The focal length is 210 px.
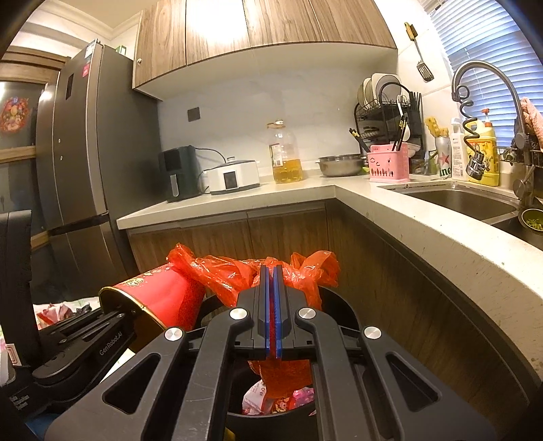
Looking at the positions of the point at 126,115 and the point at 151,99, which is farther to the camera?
the point at 151,99

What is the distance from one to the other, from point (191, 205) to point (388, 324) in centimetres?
75.4

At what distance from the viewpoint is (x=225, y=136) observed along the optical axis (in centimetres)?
122.7

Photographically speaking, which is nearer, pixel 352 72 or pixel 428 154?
pixel 428 154

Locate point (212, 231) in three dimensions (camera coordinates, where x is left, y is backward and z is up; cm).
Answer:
(22.8, -80.6, -3.6)

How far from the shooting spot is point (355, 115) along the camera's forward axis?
1.14 m

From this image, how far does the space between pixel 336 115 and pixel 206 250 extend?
1097mm

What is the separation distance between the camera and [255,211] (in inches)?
30.61

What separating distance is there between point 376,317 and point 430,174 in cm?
72.5

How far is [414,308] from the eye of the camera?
0.27m

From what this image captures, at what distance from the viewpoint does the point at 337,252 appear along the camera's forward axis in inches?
31.09

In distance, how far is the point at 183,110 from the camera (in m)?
1.19

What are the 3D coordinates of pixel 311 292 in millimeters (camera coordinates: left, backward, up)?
(-26, -127, -45)

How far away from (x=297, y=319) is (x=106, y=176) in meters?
1.05

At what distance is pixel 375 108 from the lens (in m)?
0.87

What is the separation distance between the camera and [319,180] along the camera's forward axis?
3.049ft

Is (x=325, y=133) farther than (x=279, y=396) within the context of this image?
Yes

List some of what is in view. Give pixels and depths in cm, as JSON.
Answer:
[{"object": "red plastic bag", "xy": [238, 271], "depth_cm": 14.5}, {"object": "black bin", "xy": [343, 307], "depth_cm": 23.9}]
